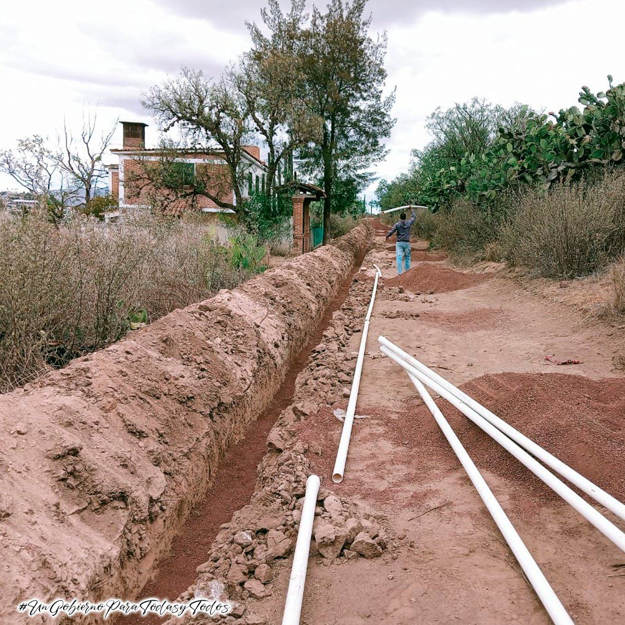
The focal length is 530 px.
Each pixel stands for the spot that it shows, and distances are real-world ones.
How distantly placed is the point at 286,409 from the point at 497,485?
2.78 meters

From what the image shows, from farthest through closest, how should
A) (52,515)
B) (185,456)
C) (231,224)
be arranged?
(231,224) → (185,456) → (52,515)

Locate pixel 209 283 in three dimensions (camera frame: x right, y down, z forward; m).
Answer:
(-1.84, -0.51, 9.53)

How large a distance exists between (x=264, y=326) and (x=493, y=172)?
12.7 meters

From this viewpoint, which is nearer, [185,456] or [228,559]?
[228,559]

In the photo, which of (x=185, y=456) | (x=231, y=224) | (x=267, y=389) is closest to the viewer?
(x=185, y=456)

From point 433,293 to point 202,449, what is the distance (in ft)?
32.0

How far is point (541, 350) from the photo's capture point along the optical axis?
7.09 m

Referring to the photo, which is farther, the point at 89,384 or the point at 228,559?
the point at 89,384

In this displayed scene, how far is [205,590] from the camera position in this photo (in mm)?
2842

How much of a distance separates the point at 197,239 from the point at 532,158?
9.29 meters

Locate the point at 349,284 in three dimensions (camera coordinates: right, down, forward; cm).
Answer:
(130, -98, 1859)

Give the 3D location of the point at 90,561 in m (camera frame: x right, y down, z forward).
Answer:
(-1.17, 1.32, 2.81)

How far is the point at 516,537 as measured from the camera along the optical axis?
2859 millimetres

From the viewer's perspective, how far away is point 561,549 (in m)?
2.98

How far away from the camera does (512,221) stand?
14117 mm

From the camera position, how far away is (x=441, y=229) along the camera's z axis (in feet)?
72.3

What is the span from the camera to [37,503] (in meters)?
2.86

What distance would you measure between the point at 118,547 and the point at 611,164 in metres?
12.6

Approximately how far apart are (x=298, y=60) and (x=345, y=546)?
25.1 meters

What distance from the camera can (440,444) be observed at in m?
4.44

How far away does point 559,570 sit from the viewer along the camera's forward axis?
110 inches

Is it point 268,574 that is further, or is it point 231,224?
point 231,224
